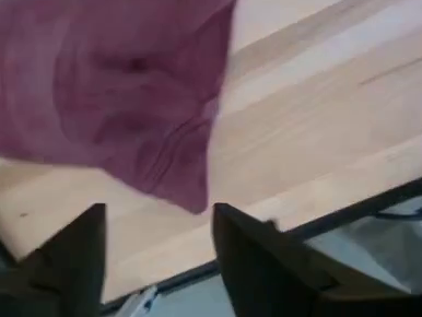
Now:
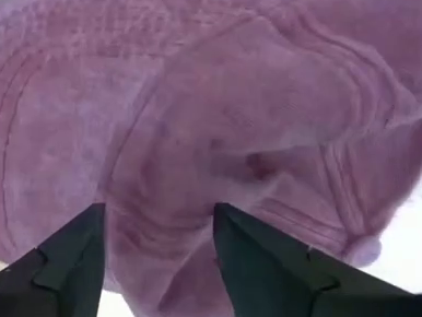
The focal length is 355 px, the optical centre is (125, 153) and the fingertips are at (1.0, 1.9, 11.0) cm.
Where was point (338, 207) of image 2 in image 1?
[186, 82]
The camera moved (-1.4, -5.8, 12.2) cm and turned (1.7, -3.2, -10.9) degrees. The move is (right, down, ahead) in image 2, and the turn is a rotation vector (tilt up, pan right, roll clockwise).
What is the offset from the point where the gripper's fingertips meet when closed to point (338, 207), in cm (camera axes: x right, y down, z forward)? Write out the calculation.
In image 1: (186, 82)
Lens distortion: small
With the camera's turn undone = (186, 82) rotated by (-1.7, 3.2, 10.9) degrees = (218, 107)
Disparity in x = 218 − 338 = -120 px
Pixels from centre = 218 − 125 = 93 px
Depth = (focal length × move right − pixels from centre × move ahead) / disparity = (355 × (-1.4) − 93 × 12.2) / (-120) = (-497 − 1134.6) / (-120) = -1631.6 / (-120) = 13.6 cm
Right of the camera = (x − centre x) × depth / focal length = (338 − 125) × 13.6 / 355 = 8.2 cm
Down from the camera = (y − centre y) × depth / focal length = (207 − 153) × 13.6 / 355 = 2.1 cm
Offset = (right, down, depth) − fingertips = (8.2, 2.1, 13.6) − (1.0, 1.9, 11.0) = (7.2, 0.2, 2.6) cm
Would the fingertips close on that exact spot? no
